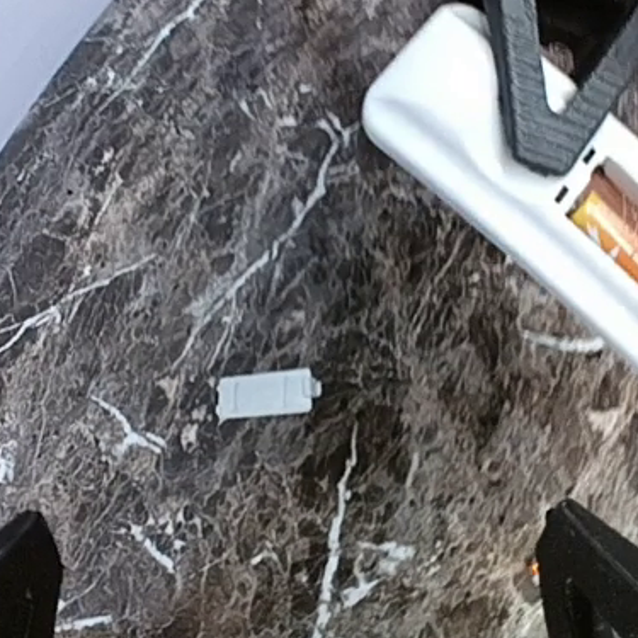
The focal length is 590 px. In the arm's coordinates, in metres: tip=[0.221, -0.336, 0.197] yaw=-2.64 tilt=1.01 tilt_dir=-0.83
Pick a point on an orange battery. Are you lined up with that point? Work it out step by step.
Orange battery: at (604, 213)
Where the gripper would land if lowered straight down: (442, 547)
Offset right in the picture ≈ 0.072 m
Offset up in the picture ≈ 0.073 m
Picture right, in the arm's axes = (cos(yaw), sin(yaw)) = (cos(-2.64), sin(-2.64)) = (-0.877, -0.481)
Picture up, in the arm's axes = (-sin(yaw), cos(yaw)) = (0.481, -0.877)
Move = offset right × picture right + offset up × picture up = 0.072 × (-0.877, -0.481) + 0.073 × (0.481, -0.877) = (-0.028, -0.099) m
Goal = tip + move = (0.221, -0.336) + (-0.028, -0.099) = (0.193, -0.435) m
Distance to move = √((-0.028)² + (-0.099)²) = 0.103 m
Lined up (within 0.02 m)? 0.103 ≥ 0.02, so no
